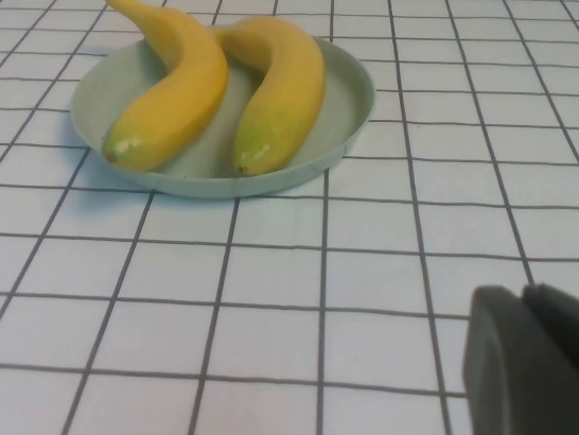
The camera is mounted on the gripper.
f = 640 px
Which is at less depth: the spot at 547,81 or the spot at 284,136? the spot at 284,136
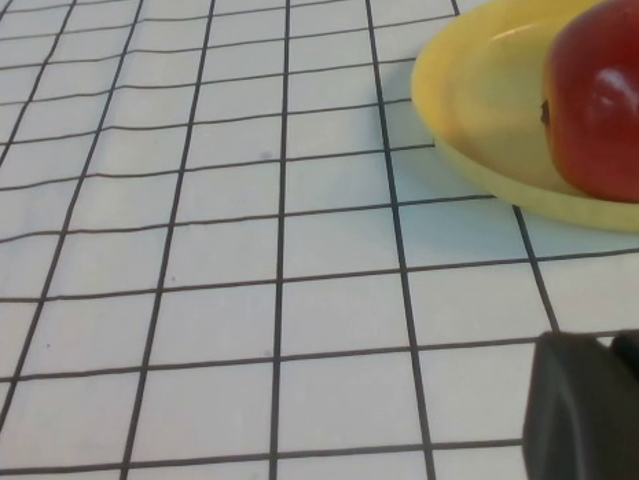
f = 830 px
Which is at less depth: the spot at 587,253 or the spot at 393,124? the spot at 587,253
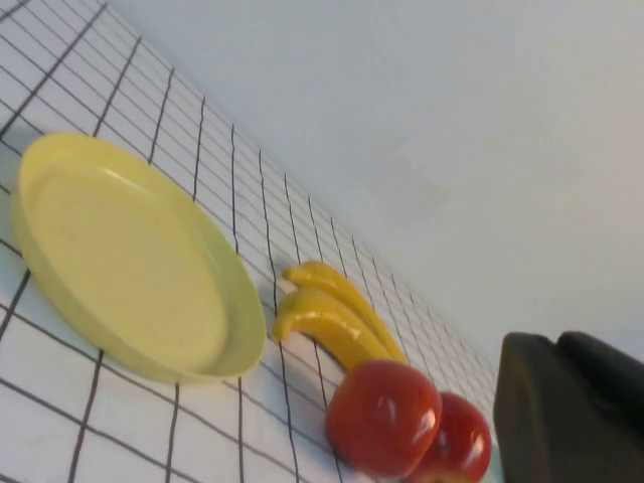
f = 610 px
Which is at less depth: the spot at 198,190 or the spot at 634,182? the spot at 198,190
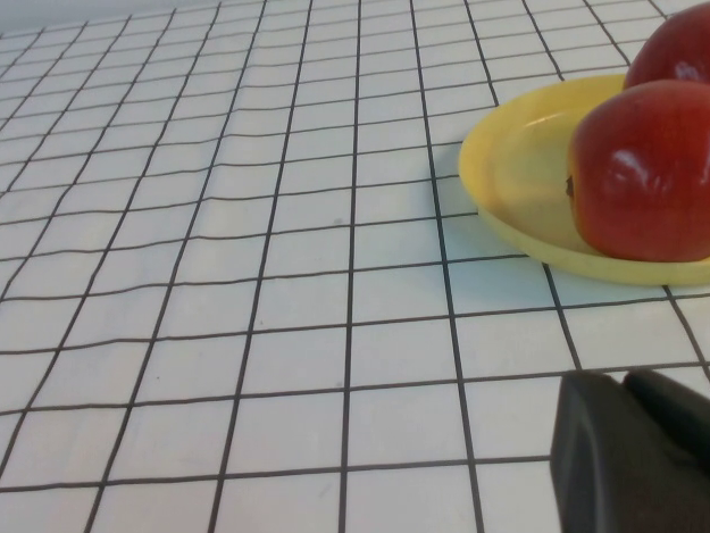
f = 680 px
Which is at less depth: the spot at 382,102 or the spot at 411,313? the spot at 411,313
